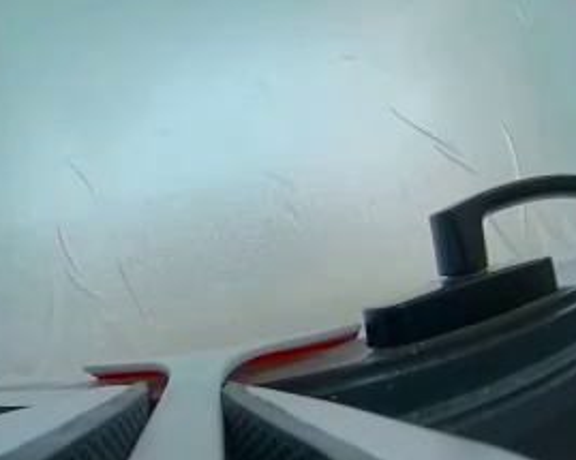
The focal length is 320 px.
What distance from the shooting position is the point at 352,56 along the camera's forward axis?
22.5 cm

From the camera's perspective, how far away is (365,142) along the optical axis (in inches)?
8.40

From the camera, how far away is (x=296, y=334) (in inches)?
7.37

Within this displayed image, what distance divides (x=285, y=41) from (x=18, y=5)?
0.281m

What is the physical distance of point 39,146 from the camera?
19.1cm

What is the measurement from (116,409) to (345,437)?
0.064 meters

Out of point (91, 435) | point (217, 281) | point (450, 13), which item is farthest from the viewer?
point (450, 13)

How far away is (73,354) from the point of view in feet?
0.560

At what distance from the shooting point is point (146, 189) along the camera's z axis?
0.193 meters

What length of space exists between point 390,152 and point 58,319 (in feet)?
0.804

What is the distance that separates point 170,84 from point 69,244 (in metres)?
0.135

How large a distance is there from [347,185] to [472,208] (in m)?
0.073

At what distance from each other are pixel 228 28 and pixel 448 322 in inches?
9.41

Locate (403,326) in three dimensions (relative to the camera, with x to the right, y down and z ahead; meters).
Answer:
(0.059, 0.047, 0.163)

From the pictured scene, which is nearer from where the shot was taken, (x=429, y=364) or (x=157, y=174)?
(x=429, y=364)

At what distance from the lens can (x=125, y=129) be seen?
199mm

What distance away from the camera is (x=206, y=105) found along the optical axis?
20.7cm

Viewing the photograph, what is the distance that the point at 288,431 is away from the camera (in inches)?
3.00

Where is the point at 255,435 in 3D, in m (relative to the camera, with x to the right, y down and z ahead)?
(-0.006, 0.059, 0.085)

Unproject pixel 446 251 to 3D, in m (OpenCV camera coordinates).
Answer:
(0.087, 0.011, 0.180)

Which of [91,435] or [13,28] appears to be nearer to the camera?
[91,435]

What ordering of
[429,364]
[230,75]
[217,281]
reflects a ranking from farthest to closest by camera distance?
[230,75] → [217,281] → [429,364]
